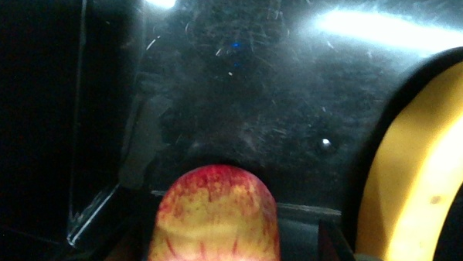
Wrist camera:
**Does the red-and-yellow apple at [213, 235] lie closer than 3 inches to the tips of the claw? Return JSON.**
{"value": true}

